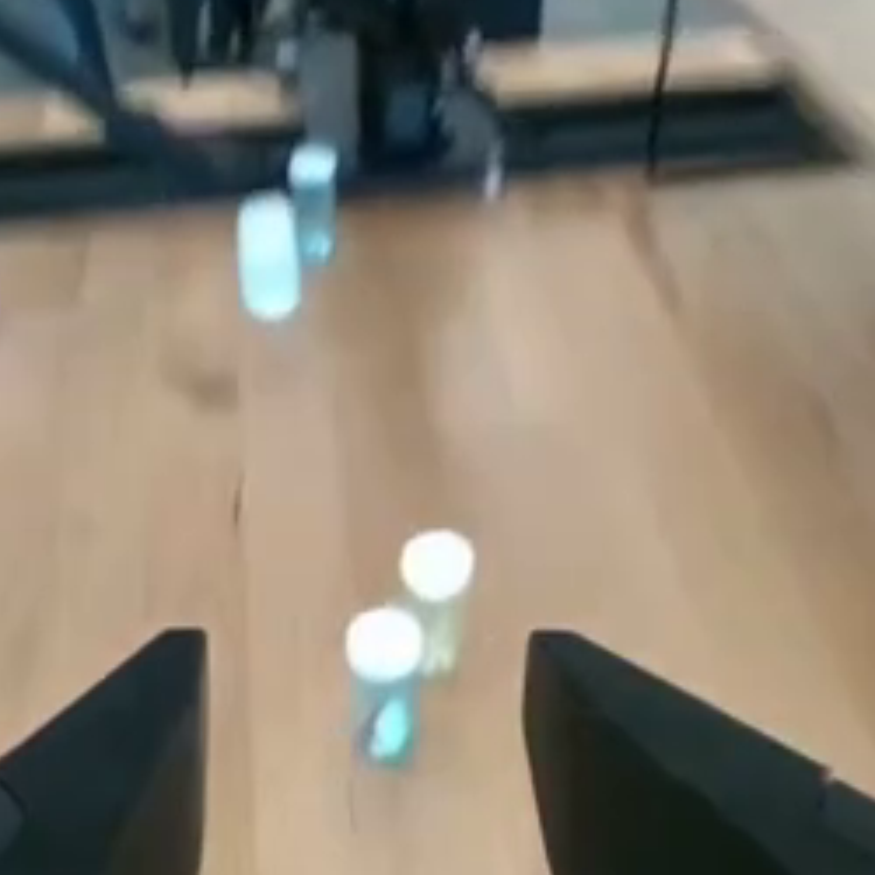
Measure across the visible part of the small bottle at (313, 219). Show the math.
Real span: about 7.4 cm
Endpoints: (313, 145), (313, 267)
Apparent span = 267 - 145 = 122 px
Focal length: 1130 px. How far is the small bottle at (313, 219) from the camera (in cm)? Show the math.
Distance from the camera = focal length * real span / apparent span = 1130 * 7.4 / 122 = 68.5 cm
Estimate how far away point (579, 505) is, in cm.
52.5
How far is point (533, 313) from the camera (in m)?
0.635
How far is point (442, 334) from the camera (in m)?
0.629
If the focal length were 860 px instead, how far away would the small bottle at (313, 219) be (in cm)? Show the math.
Distance from the camera = focal length * real span / apparent span = 860 * 7.4 / 122 = 52.2 cm
